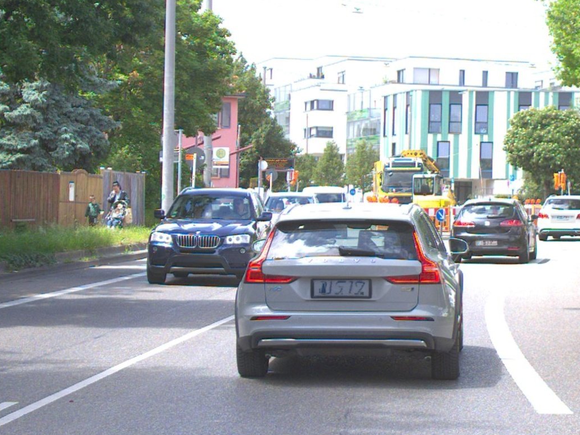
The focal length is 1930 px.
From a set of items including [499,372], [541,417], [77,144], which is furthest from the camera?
[77,144]

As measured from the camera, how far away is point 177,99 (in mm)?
65284

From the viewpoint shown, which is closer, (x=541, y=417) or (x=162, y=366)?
(x=541, y=417)

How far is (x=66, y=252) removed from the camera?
37.7 metres

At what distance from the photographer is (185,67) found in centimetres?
5430

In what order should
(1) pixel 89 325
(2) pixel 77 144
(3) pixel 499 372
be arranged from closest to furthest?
(3) pixel 499 372, (1) pixel 89 325, (2) pixel 77 144

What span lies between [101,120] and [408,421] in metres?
48.3

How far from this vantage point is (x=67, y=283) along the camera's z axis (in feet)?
106

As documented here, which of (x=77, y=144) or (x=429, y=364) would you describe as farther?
(x=77, y=144)

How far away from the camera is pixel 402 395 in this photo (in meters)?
15.0

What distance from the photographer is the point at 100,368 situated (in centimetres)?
1720

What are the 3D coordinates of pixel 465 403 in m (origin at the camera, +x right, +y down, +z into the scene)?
(1.32, 1.39, 14.52)

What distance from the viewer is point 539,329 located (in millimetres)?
22276

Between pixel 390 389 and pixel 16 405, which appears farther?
pixel 390 389

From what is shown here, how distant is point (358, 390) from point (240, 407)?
139 cm

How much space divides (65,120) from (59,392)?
45127mm

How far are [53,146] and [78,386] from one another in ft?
145

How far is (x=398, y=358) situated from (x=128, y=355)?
4.01 meters

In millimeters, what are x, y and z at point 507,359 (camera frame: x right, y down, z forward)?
(2068, 1342, 18345)

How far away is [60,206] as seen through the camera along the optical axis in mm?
51775

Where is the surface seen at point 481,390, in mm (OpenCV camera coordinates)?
(1546, 1386, 15548)

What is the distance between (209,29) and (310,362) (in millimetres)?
52045

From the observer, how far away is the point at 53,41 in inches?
1418
